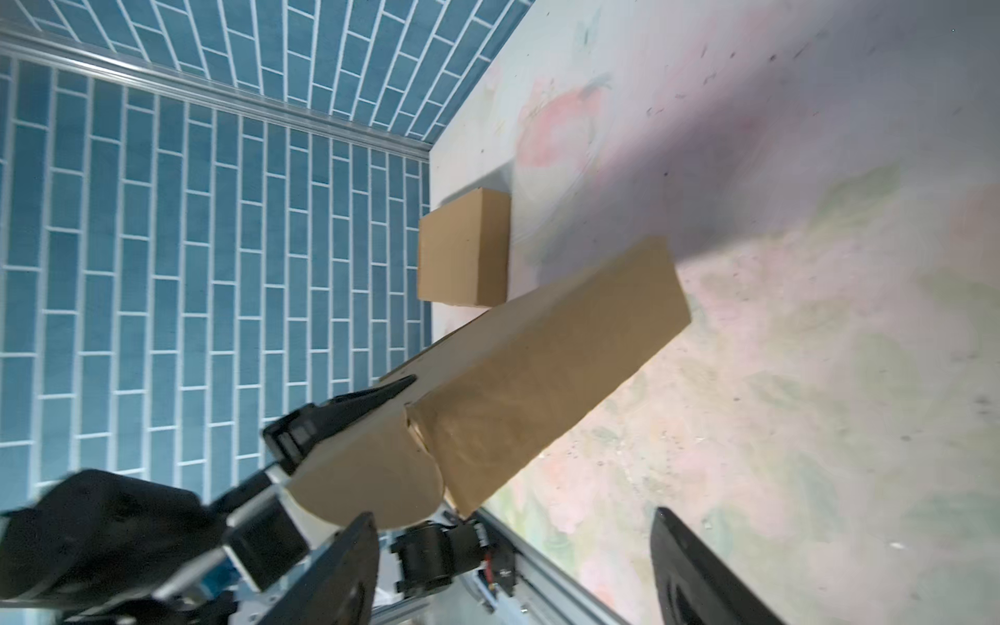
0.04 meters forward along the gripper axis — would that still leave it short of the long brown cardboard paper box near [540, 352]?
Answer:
Yes.
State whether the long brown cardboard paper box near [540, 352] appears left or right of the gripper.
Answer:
right
